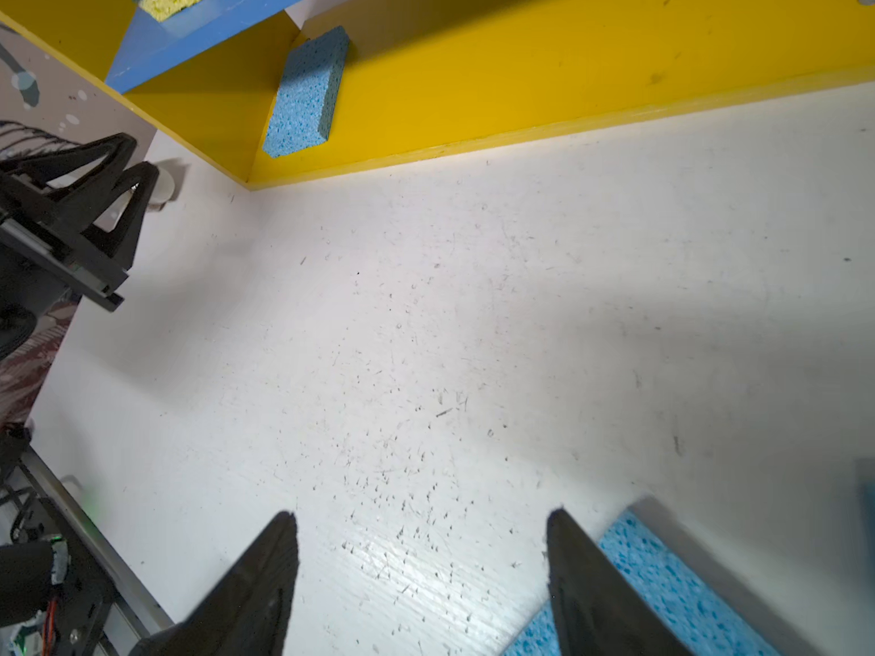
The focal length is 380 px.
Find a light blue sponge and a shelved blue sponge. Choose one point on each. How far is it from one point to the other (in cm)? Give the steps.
Light blue sponge: at (700, 619), depth ≈ 14.7 cm
Shelved blue sponge: at (299, 127), depth ≈ 36.0 cm
Difference across the image ≈ 35.1 cm
Depth difference = 36.0 - 14.7 = 21.3 cm
Straight-line distance = √(difference across the image² + depth difference²) = √(35.1² + 21.3²) = 41.1 cm
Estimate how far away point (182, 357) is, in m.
0.391
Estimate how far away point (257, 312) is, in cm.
35.4
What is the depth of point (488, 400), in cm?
22.8
